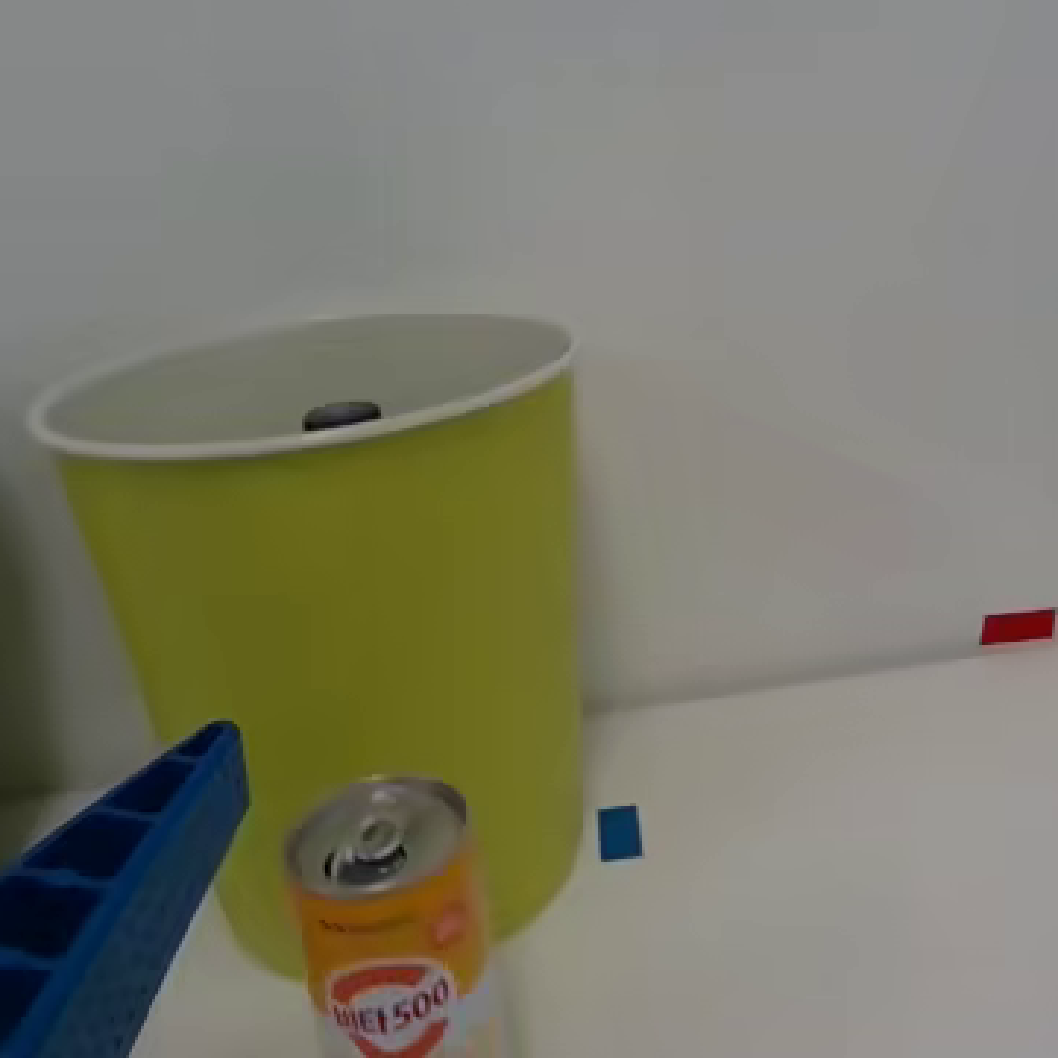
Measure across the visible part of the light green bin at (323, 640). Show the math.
Real size ≈ 16.6 cm
Edge pixels: (138, 682), (577, 594)
Size in pixels = √((577 - 138)² + (682 - 594)²) = 448 px
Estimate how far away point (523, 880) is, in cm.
46.3
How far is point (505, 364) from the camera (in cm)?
51.1
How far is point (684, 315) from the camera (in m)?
0.559
